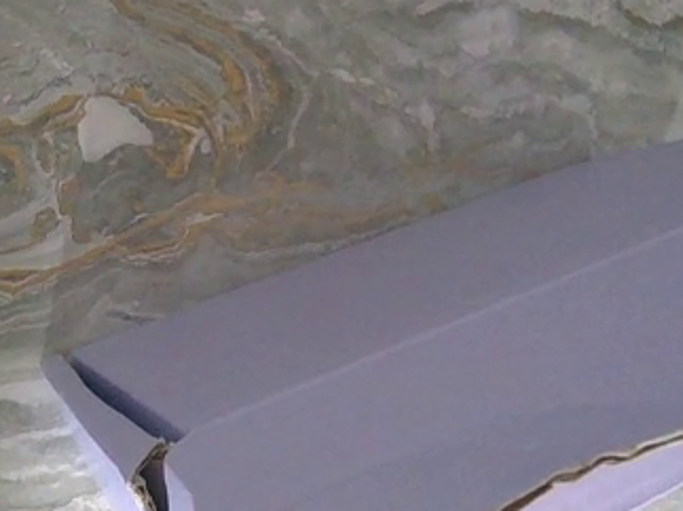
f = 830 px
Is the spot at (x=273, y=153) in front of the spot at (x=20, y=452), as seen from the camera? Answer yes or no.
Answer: No
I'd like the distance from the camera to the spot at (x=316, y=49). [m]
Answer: 0.268 m
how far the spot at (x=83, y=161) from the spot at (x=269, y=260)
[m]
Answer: 0.064 m
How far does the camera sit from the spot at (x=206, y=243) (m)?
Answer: 0.252 m
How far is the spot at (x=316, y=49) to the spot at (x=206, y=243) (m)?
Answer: 0.071 m
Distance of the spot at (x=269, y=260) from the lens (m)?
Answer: 0.260 m
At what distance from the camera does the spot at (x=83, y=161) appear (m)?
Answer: 0.237 m
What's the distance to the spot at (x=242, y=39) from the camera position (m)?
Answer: 0.258 m
